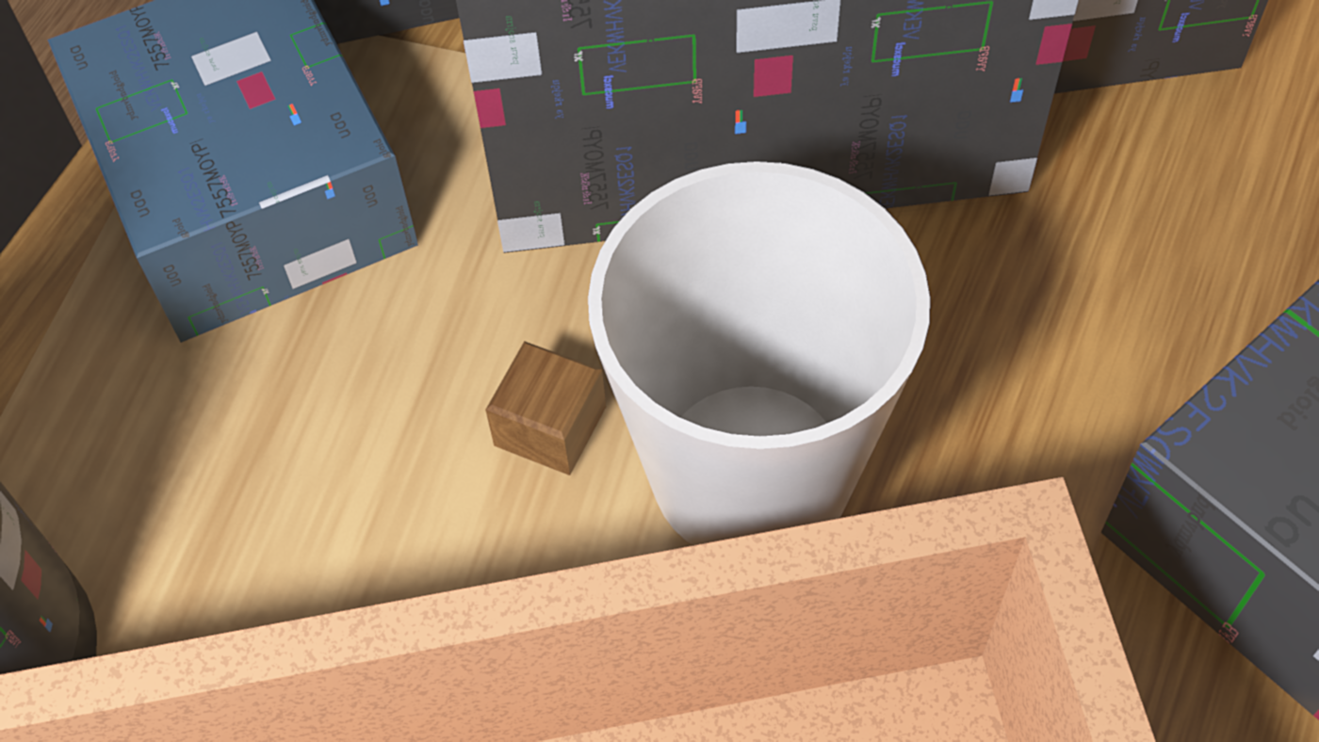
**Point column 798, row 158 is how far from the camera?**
488mm

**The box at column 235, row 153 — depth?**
476mm

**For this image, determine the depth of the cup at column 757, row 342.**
465mm

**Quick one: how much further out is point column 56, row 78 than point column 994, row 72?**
1238mm

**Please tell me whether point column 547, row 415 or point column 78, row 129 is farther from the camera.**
point column 78, row 129

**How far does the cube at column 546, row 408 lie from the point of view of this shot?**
457mm

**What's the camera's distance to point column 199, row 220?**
465mm

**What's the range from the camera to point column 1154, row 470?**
420mm

